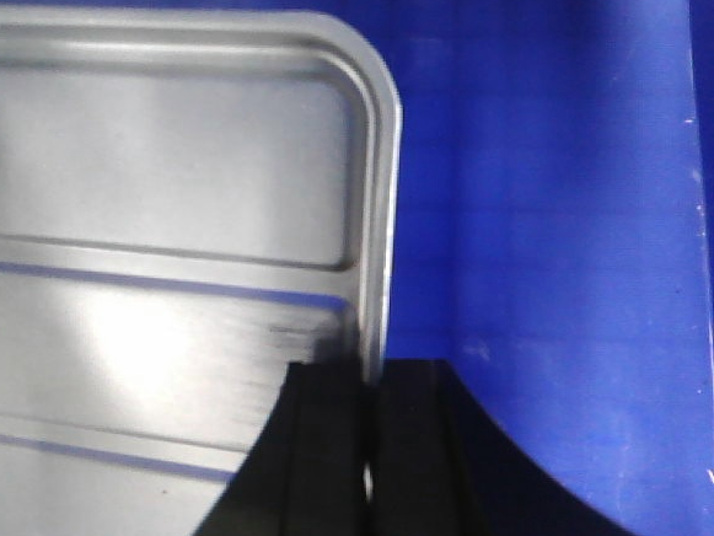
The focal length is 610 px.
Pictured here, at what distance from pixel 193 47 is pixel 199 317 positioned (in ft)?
0.197

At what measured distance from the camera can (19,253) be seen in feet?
0.484

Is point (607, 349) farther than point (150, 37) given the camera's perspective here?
Yes

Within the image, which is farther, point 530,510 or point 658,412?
point 658,412

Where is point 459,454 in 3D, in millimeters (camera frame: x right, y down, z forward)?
(14, 26, 88)

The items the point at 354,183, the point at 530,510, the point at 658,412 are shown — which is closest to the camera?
the point at 530,510

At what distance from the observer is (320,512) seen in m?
0.080

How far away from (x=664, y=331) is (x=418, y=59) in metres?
0.177

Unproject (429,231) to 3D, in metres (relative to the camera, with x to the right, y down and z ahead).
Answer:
(0.036, -0.018, 0.297)

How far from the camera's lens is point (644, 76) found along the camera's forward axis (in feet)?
0.957

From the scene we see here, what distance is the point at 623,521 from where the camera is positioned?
0.272 metres

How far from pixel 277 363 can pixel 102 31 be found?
8.2 centimetres

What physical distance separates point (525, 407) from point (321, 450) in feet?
0.694

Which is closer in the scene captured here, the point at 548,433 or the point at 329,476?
the point at 329,476

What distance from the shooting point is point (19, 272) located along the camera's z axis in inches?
5.81

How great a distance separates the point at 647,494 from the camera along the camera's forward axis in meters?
0.271

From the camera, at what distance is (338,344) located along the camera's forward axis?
0.424ft

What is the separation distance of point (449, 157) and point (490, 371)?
10.5 centimetres

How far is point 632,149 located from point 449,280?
10.9 cm

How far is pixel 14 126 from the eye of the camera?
14.5cm

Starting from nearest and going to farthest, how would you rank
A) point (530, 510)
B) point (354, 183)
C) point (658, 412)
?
1. point (530, 510)
2. point (354, 183)
3. point (658, 412)

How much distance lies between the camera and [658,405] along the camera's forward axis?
27.5cm

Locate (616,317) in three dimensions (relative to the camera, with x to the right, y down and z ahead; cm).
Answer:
(11.9, 2.3, 28.3)
